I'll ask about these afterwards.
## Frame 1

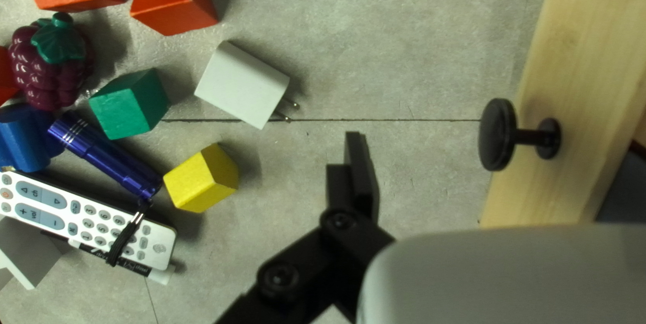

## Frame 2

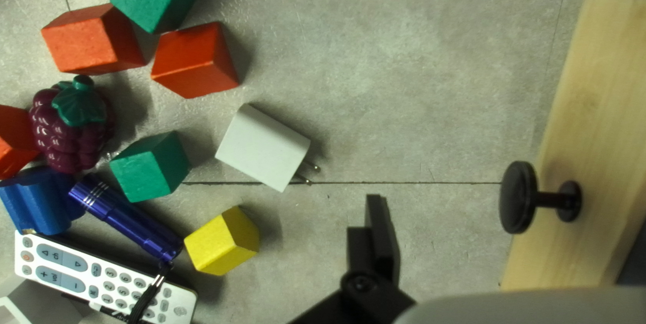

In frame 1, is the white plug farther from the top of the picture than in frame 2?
no
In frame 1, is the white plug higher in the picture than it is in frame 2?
yes
